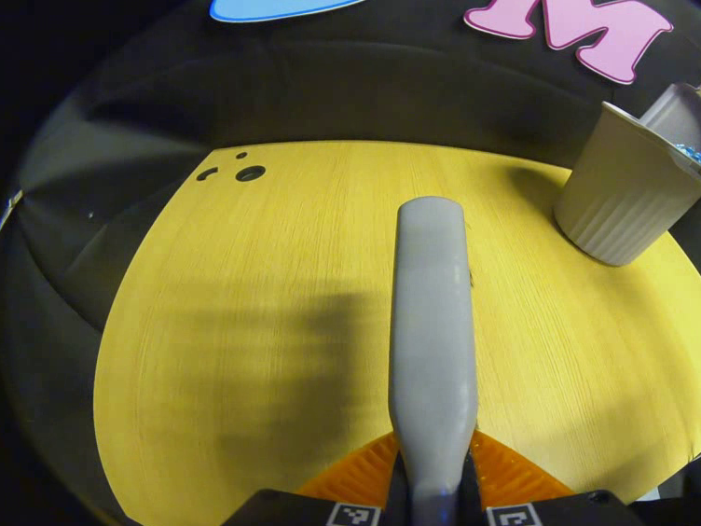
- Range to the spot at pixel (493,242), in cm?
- 35.6 centimetres
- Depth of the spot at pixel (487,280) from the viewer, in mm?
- 313 millimetres
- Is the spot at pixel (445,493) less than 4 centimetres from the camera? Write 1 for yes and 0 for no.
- 0
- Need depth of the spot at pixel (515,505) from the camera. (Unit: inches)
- 1.9 inches
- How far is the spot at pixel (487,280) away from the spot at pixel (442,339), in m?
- 0.241 metres
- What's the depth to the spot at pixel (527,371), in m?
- 0.233 metres
